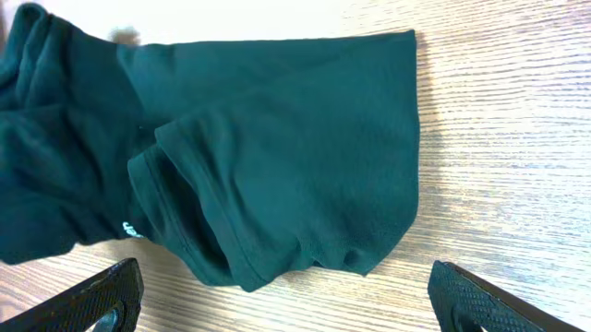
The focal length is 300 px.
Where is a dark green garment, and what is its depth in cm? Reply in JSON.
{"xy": [231, 144], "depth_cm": 20.6}
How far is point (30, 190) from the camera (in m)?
0.213
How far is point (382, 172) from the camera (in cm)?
18.2
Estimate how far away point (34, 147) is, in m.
0.212
